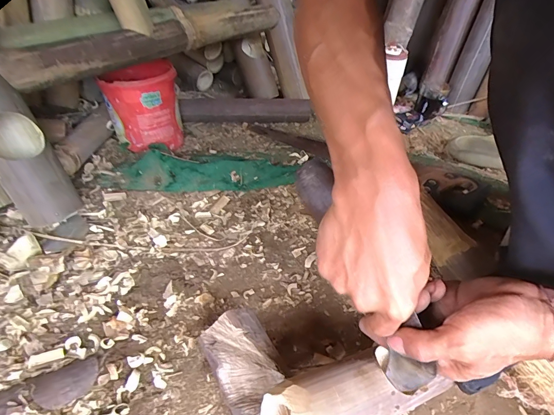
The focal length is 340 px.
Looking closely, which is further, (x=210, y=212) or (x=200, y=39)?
(x=200, y=39)

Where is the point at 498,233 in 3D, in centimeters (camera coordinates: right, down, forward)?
(39.1, 4.5, 59.2)

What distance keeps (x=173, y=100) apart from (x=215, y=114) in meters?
0.129

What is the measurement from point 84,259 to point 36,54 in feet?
0.952

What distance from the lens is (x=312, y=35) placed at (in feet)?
0.905

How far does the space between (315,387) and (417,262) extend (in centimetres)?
13.9

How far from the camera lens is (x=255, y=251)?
0.533m

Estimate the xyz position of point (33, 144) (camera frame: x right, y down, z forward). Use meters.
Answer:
(-0.367, -0.095, 0.526)

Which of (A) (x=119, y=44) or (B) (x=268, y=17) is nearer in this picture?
(A) (x=119, y=44)

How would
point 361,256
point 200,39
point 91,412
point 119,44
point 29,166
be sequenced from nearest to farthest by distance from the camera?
point 361,256 → point 91,412 → point 29,166 → point 119,44 → point 200,39

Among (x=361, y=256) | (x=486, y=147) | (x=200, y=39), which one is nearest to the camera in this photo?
(x=361, y=256)

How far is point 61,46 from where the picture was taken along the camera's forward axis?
0.507m

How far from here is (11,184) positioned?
0.489 metres

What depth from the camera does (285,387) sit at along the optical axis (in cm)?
28.8

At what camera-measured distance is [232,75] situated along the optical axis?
0.976 metres

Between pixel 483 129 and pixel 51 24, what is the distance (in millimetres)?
941

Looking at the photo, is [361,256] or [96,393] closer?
[361,256]

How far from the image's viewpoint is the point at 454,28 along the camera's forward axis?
2.905 feet

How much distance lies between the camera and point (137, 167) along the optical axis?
0.621m

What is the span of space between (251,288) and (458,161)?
1.857 feet

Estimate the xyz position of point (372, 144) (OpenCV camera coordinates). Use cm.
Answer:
(6.8, -4.5, 24.1)

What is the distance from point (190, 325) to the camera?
1.439 ft

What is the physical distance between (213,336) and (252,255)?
16.1 cm
